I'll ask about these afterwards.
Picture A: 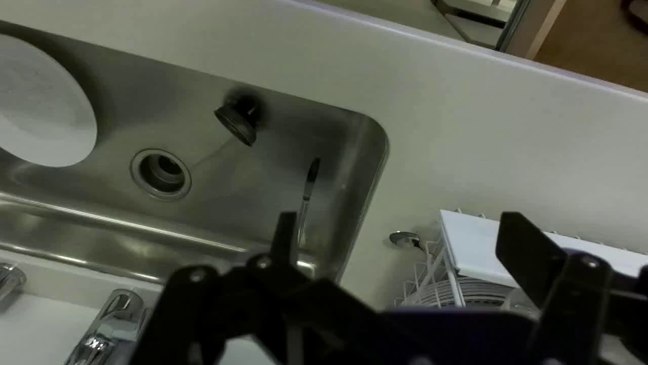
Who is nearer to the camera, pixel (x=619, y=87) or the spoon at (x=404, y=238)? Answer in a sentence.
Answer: Pixel (x=619, y=87) sits closer.
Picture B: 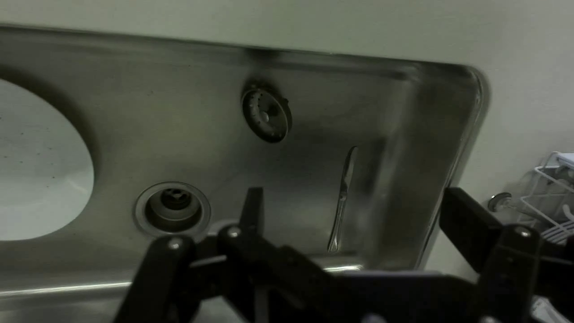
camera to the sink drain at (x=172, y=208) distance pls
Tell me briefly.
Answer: Close to 57.0 cm.
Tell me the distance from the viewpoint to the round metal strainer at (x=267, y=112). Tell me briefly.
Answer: Around 45.0 cm.
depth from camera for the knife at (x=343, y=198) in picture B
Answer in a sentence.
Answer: It's roughly 58.2 cm from the lens.
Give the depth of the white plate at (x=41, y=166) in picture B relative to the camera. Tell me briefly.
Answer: 45.5 cm from the camera.
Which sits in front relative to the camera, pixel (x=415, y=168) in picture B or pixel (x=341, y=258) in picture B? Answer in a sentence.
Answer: The closer one is pixel (x=415, y=168) in picture B.
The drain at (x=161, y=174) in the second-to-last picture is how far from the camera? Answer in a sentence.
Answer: The camera is 73.8 cm from the drain at (x=161, y=174) in the second-to-last picture.
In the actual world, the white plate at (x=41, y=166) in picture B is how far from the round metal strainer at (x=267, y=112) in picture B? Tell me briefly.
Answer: About 32.1 cm, straight-line.
